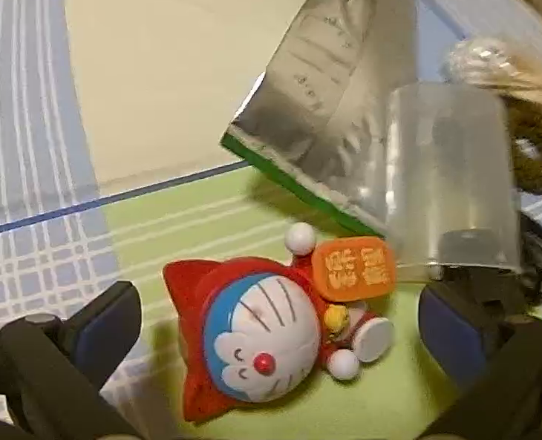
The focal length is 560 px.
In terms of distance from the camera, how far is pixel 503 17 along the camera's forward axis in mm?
325

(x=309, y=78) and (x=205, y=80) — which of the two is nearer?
(x=309, y=78)

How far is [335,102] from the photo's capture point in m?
0.203

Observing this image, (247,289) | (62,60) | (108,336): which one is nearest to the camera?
(108,336)

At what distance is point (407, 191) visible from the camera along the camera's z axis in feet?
0.653

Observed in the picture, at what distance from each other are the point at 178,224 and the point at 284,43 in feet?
0.262

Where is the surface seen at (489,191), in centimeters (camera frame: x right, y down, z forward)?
(8.3, -1.0, 19.9)

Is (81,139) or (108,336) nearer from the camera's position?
(108,336)

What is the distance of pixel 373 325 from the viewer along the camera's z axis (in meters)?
0.172

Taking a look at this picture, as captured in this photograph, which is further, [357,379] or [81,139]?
[81,139]

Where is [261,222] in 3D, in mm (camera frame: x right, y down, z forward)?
(-4, 1, 218)

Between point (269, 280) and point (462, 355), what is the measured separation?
0.056m

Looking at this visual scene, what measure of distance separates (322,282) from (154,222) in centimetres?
7.9

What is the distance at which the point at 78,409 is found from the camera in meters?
0.072

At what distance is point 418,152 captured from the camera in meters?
0.202

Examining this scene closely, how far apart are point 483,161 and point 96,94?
17.4 cm

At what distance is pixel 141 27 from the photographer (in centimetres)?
27.9

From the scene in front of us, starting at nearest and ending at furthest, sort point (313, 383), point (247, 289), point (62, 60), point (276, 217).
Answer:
1. point (247, 289)
2. point (313, 383)
3. point (276, 217)
4. point (62, 60)

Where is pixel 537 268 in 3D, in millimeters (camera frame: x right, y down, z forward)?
(102, 21, 195)

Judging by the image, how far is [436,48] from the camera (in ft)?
0.971

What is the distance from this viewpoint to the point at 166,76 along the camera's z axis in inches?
10.19

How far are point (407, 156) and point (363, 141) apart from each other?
0.72 inches

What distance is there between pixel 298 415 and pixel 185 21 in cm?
21.2
